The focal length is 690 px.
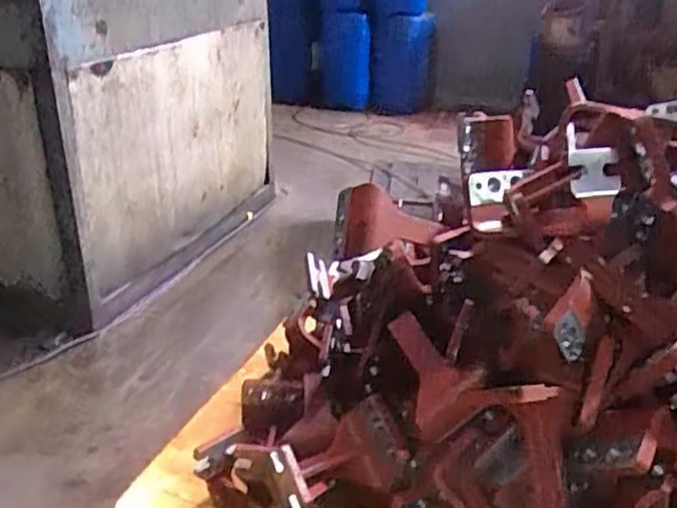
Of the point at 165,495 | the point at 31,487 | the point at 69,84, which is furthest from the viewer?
the point at 69,84

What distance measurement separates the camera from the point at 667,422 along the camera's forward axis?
2.381 feet

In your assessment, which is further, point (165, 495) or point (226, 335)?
point (226, 335)

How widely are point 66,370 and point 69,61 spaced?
0.627 meters

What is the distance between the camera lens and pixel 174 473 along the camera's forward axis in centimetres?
96.4

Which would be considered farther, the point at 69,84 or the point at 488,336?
the point at 69,84

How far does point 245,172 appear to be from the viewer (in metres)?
2.244

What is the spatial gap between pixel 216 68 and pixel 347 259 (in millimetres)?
1159

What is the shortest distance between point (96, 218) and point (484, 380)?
1.008m

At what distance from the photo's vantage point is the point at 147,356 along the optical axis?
1500 millimetres

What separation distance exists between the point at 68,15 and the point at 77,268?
1.789ft

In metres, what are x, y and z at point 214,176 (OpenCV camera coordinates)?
(-0.364, -0.227, 2.024)

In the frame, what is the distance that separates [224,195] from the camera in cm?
211.9

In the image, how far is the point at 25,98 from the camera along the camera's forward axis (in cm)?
140.6

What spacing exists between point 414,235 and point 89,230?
861mm

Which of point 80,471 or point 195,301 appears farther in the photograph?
point 195,301

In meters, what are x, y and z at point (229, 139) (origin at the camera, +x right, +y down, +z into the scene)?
(-0.333, -0.350, 2.103)

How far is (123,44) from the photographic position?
63.01 inches

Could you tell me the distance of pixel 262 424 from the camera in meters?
1.064

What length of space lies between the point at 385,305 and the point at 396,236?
0.118m

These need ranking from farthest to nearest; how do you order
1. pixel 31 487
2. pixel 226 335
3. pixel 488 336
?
pixel 226 335, pixel 31 487, pixel 488 336

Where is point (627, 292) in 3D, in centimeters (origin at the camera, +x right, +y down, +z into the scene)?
(31.6, 4.1, 75.8)

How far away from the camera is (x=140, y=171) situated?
1652 millimetres
